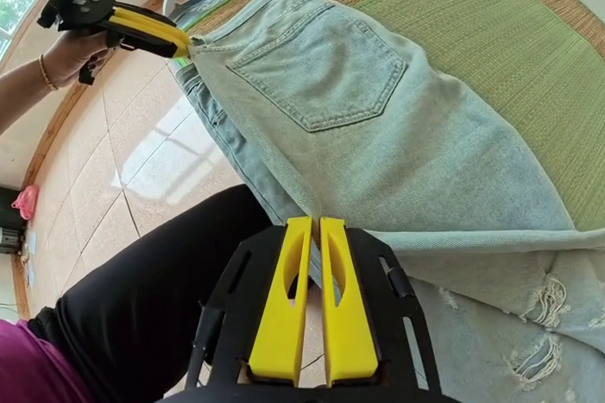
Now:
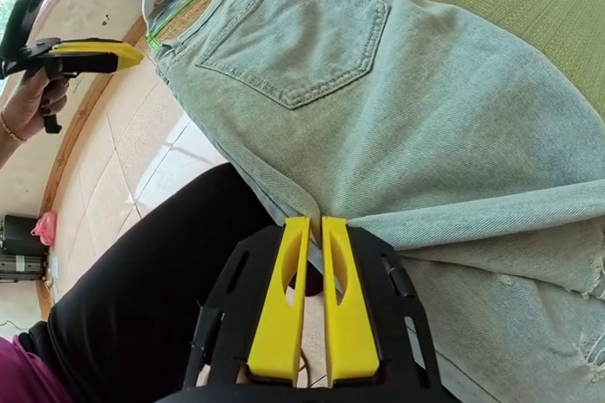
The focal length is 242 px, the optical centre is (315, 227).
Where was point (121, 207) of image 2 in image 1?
[106, 190]
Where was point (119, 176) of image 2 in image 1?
[109, 159]
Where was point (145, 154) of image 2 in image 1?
[139, 141]
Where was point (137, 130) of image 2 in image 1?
[133, 115]
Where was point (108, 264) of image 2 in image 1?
[132, 252]
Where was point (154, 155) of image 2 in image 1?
[148, 143]
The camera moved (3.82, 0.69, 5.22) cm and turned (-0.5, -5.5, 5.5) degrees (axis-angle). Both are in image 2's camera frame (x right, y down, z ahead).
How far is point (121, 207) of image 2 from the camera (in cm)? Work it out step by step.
Match in image 1: (106, 190)
Lens distortion: too large to triangulate
Depth ~ 117.7 cm
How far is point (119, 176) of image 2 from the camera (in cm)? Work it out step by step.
Match in image 1: (109, 159)
Lens distortion: too large to triangulate
Depth ~ 122.6 cm
